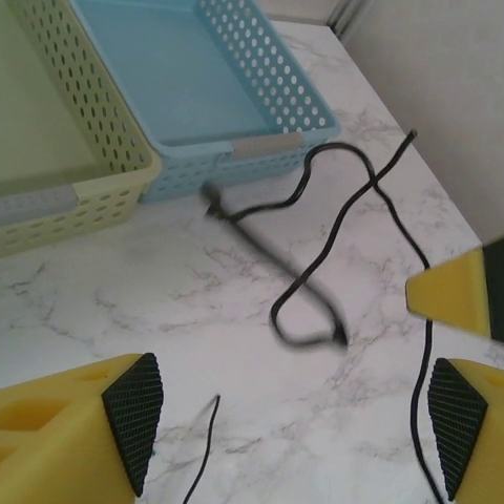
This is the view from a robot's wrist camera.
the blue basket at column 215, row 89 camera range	18.7 inches
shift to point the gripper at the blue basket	left by 3.9 inches / up by 0.2 inches
